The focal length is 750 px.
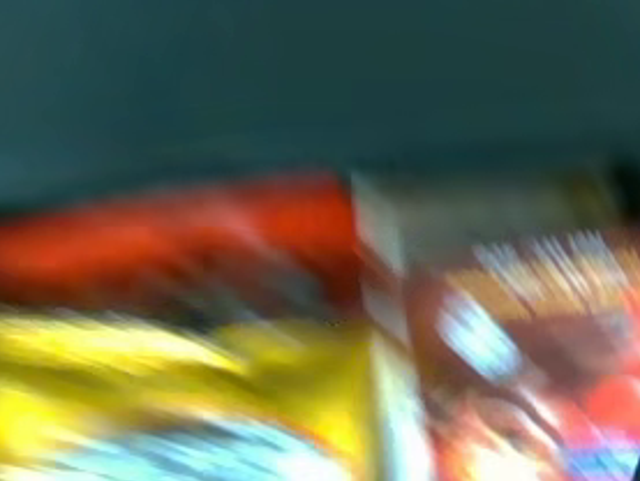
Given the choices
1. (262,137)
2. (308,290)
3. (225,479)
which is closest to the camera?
(262,137)

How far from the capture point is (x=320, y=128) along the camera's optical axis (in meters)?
0.162

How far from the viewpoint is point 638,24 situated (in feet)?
0.584

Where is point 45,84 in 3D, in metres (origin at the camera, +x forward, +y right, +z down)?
(0.159, -0.060, -0.034)

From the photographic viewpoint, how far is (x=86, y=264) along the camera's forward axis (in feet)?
0.625

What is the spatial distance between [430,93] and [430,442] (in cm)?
8.2

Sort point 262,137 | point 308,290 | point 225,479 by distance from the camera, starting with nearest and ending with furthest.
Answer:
1. point 262,137
2. point 225,479
3. point 308,290

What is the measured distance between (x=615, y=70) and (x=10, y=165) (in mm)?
136

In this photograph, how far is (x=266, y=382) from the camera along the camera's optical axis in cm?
18.5

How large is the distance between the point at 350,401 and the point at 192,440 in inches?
1.56

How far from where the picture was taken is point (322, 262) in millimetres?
205

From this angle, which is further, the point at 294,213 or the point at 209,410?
the point at 294,213

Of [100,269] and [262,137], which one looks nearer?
[262,137]

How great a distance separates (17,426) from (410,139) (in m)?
0.112

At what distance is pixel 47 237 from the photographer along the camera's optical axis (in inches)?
7.43

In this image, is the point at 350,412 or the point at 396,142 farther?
the point at 350,412

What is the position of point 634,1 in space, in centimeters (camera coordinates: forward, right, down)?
(18.0, 7.5, -5.8)

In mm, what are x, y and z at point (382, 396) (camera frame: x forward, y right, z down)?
(192, 15, 39)

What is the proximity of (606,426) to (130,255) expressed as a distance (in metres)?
0.123

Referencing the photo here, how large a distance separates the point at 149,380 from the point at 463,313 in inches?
3.01

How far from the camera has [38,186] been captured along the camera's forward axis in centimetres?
17.8

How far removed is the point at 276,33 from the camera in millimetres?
169

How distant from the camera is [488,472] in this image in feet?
0.590
